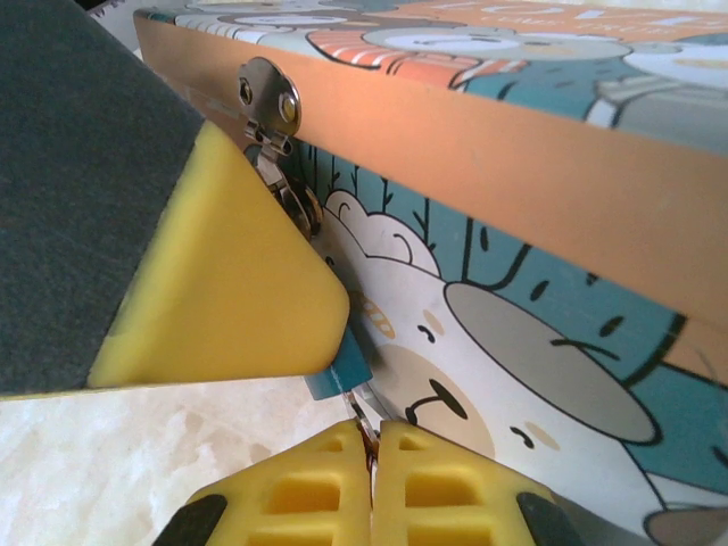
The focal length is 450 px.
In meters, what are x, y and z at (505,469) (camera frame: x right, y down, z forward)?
(0.023, 0.031, 0.071)

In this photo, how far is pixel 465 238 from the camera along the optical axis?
60 mm

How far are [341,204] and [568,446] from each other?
53 mm

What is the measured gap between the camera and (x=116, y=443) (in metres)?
0.183

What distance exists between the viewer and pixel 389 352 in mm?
90

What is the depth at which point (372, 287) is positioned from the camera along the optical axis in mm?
85

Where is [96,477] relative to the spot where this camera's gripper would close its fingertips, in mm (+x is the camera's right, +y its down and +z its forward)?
(-108, 44, 83)

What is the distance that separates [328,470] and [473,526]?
0.079ft

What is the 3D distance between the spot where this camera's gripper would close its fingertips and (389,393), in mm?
12

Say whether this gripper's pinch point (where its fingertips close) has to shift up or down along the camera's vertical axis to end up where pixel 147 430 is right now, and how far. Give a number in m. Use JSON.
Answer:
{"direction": "down", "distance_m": 0.027}

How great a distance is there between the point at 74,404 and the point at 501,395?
210 millimetres

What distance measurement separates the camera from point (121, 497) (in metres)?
0.167

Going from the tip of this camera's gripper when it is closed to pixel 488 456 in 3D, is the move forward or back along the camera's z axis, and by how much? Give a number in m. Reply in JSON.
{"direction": "back", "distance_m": 0.018}

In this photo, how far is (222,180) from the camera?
0.179ft

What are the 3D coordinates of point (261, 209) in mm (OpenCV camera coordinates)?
(-14, -9, 60)

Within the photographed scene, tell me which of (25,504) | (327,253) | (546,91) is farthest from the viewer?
(25,504)

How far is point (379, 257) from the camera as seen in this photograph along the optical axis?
0.078 metres

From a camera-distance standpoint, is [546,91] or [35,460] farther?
[35,460]

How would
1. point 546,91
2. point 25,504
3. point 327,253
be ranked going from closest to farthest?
point 546,91, point 327,253, point 25,504

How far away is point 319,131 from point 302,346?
0.117 feet

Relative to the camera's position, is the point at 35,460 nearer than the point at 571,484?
No

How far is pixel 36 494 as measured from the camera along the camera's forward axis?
0.181 metres

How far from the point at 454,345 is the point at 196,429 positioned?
0.139 m

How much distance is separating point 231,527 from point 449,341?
4.1cm

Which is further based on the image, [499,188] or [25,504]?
[25,504]

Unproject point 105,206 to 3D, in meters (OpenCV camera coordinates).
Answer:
(-0.028, -0.008, 0.048)

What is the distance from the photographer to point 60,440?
7.64 inches
